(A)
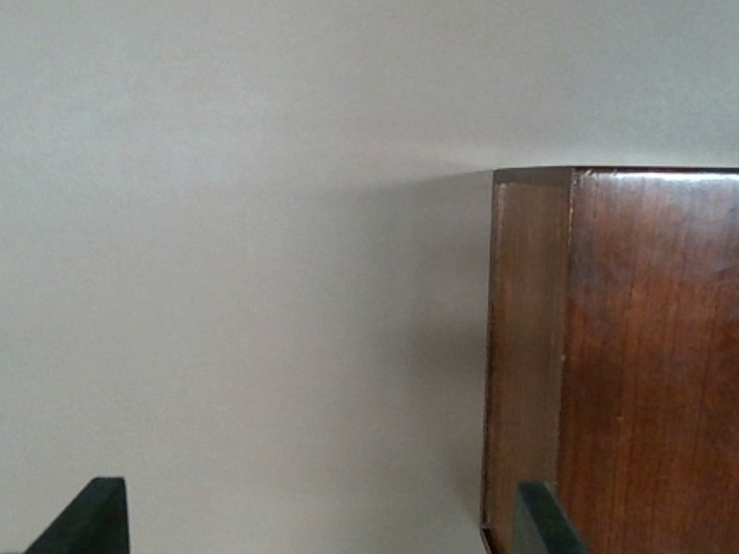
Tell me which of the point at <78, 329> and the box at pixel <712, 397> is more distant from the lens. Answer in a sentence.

Of the point at <78, 329> and the box at pixel <712, 397>, the more remote from the camera is the point at <78, 329>.

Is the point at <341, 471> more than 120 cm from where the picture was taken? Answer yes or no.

No.

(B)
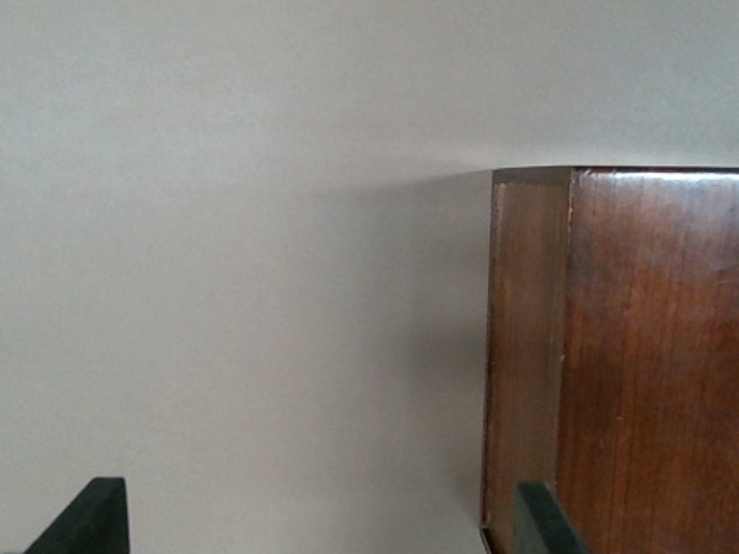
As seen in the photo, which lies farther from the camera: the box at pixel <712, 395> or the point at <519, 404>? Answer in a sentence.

Ranking the box at pixel <712, 395> and the point at <519, 404> by depth, the farther comes out as the point at <519, 404>.

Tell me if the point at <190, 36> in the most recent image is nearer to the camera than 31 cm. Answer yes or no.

No.

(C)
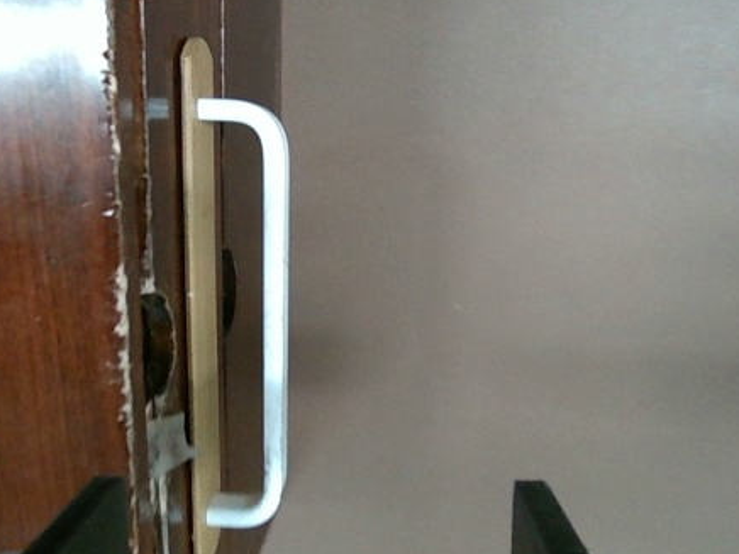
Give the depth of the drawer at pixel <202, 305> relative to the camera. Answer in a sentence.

In this image, the depth of the drawer at pixel <202, 305> is roughly 24.4 cm.

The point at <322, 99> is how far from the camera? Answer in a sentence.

The camera is separated from the point at <322, 99> by 37.8 cm.

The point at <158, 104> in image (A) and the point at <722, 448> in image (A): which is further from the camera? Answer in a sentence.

As for the point at <158, 104> in image (A) and the point at <722, 448> in image (A), the farther away is the point at <158, 104> in image (A).

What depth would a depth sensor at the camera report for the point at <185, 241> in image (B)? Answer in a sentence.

In camera coordinates, the point at <185, 241> in image (B) has a depth of 59.2 cm.

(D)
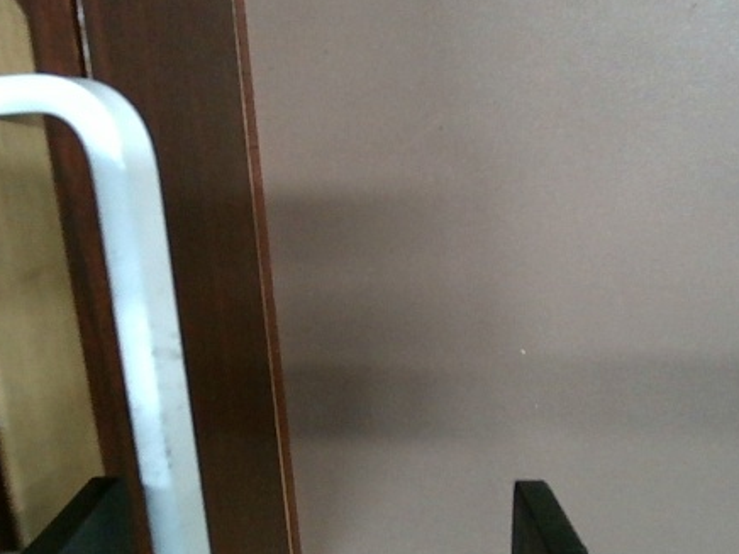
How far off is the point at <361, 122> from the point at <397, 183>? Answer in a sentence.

The point at <397, 183> and the point at <361, 122> are 2.9 cm apart.

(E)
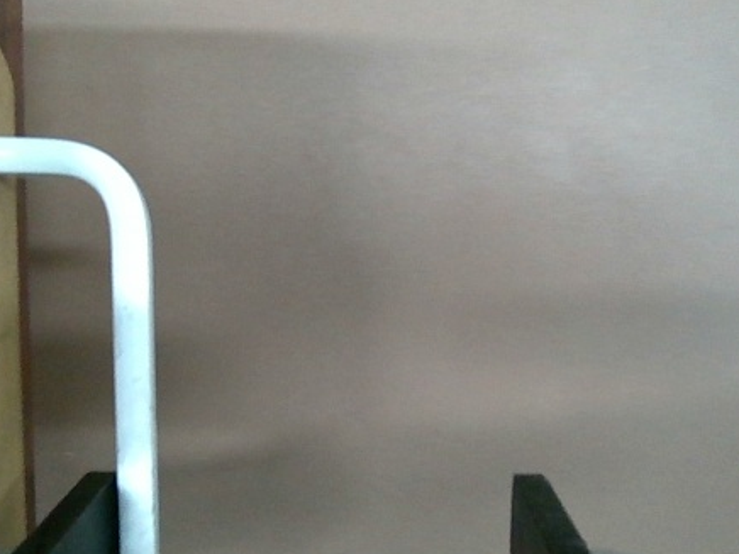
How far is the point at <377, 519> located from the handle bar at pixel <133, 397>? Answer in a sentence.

From the point at <377, 519> to the handle bar at pixel <133, 397> it is 19.0 cm.

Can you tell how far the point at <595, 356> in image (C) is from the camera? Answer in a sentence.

The z-distance from the camera to the point at <595, 356> in image (C) is 39.5 cm.

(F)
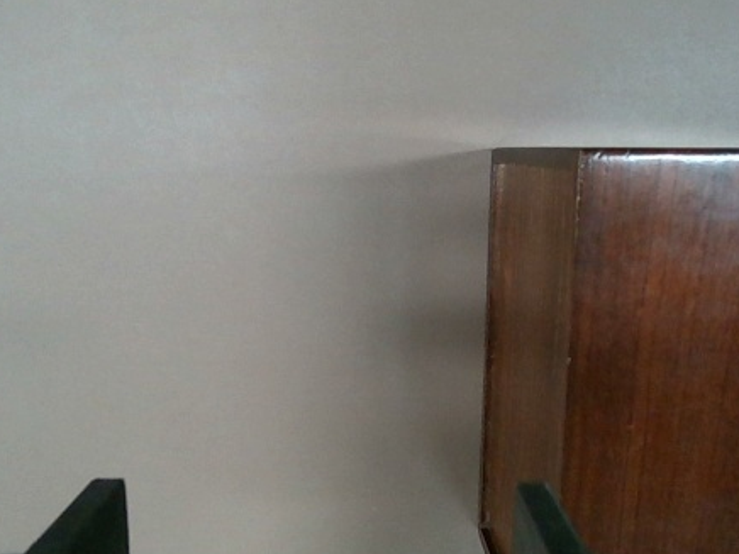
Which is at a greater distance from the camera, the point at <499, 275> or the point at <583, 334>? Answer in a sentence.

Comparing the point at <499, 275> with the point at <583, 334>, the object at greater depth is the point at <499, 275>.

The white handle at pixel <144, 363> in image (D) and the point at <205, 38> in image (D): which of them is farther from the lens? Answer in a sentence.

Out of the white handle at pixel <144, 363> in image (D) and the point at <205, 38> in image (D), the one further from the camera is the point at <205, 38> in image (D).

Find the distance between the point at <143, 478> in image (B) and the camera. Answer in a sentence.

The z-distance from the camera to the point at <143, 478> in image (B) is 62.4 cm.

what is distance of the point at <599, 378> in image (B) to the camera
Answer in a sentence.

In camera coordinates, the point at <599, 378> in image (B) has a depth of 39.9 cm.

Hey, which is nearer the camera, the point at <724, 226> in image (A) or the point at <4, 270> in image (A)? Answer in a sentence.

Out of the point at <724, 226> in image (A) and the point at <4, 270> in image (A), closest to the camera is the point at <724, 226> in image (A).

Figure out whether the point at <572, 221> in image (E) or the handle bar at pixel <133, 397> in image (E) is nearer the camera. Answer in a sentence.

Between the handle bar at pixel <133, 397> in image (E) and the point at <572, 221> in image (E), the one that comes first in depth is the handle bar at pixel <133, 397> in image (E).

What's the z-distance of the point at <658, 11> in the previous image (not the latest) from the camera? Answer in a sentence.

The camera's distance to the point at <658, 11> in the previous image (not the latest) comes out to 30.6 cm.

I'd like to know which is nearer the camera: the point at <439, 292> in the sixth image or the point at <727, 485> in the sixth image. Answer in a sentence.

Comparing how far the point at <439, 292> in the sixth image and the point at <727, 485> in the sixth image are from the camera, the nearer is the point at <727, 485> in the sixth image.

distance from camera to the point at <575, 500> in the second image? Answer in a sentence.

The estimated depth of the point at <575, 500> in the second image from the camera is 41.0 cm.

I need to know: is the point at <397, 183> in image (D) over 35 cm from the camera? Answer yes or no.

No.

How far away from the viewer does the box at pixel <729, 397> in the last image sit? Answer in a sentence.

The box at pixel <729, 397> in the last image sits 36.4 cm from the camera.

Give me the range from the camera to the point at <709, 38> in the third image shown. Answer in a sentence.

The point at <709, 38> in the third image shown is at a depth of 35.0 cm.

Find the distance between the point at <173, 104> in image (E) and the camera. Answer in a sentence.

The depth of the point at <173, 104> in image (E) is 27.7 cm.

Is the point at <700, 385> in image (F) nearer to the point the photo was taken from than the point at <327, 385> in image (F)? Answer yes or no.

Yes.

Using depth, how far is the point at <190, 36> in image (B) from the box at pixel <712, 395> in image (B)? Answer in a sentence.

Measured point to point, the point at <190, 36> in image (B) and the box at pixel <712, 395> in image (B) are 49.1 cm apart.

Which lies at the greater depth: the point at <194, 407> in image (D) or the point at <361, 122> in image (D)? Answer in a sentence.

Of the point at <194, 407> in image (D) and the point at <361, 122> in image (D), the more remote from the camera is the point at <361, 122> in image (D).

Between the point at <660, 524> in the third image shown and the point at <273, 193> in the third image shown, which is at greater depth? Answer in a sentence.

Out of the point at <660, 524> in the third image shown and the point at <273, 193> in the third image shown, the one further from the camera is the point at <660, 524> in the third image shown.

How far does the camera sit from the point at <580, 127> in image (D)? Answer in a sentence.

Measured from the camera, the point at <580, 127> in image (D) is 25.0 cm away.

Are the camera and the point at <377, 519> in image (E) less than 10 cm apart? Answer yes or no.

No.

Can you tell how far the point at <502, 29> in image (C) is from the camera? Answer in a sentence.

From where the picture was taken, the point at <502, 29> in image (C) is about 36.0 cm away.

